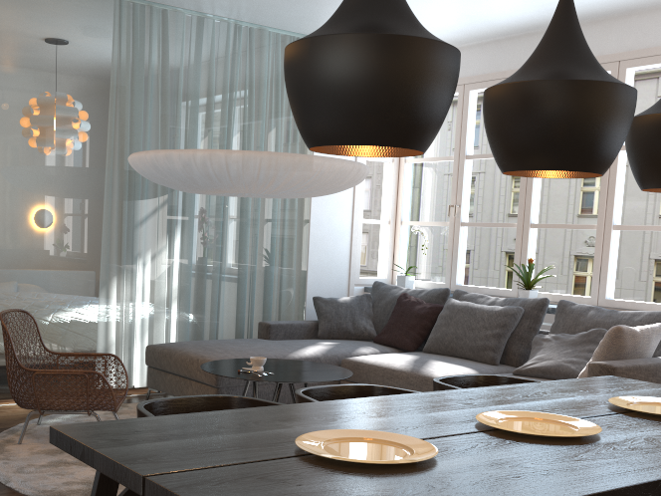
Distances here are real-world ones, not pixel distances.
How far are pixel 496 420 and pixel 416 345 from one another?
12.2 ft

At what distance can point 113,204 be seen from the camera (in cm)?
614

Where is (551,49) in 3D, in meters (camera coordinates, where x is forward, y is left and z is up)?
(2.51, -0.60, 0.53)

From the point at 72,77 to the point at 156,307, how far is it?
5.55 ft

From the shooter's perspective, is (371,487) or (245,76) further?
(245,76)

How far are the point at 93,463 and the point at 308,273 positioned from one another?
206 inches

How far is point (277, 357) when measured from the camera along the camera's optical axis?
18.8ft

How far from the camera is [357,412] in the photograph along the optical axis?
2667mm

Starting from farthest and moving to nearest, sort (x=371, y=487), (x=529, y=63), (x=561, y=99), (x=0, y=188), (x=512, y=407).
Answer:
(x=0, y=188), (x=512, y=407), (x=529, y=63), (x=561, y=99), (x=371, y=487)

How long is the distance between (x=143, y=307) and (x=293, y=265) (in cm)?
137

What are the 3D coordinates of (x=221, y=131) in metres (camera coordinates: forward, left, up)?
(6.68, 0.82, 0.86)

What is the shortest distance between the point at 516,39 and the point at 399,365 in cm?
278

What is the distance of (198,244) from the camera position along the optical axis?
658cm

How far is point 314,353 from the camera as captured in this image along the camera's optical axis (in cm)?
595

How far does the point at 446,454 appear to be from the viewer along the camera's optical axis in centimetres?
219

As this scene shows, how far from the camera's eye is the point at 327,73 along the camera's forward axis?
77.4 inches

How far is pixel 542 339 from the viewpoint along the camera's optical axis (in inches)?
219

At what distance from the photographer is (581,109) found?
2.38m

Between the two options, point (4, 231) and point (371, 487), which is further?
point (4, 231)

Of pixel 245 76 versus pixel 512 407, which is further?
pixel 245 76

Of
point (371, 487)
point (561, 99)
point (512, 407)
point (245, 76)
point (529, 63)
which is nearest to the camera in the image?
point (371, 487)

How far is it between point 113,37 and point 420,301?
2.86 meters

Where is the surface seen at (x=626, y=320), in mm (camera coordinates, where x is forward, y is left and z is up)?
(5350, -1756, -436)
